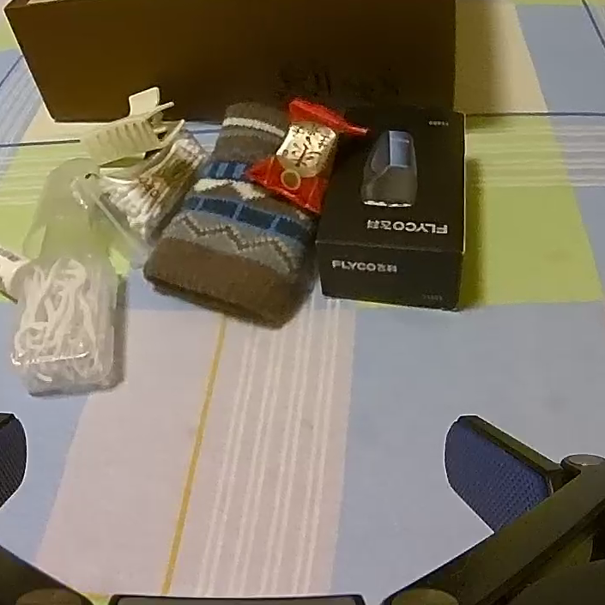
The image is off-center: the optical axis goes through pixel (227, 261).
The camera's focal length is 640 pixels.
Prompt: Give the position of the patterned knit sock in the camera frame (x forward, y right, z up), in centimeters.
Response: (36.3, -0.1, 1.0)

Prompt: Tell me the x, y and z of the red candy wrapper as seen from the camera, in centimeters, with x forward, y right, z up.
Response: (36.4, 3.4, 5.5)

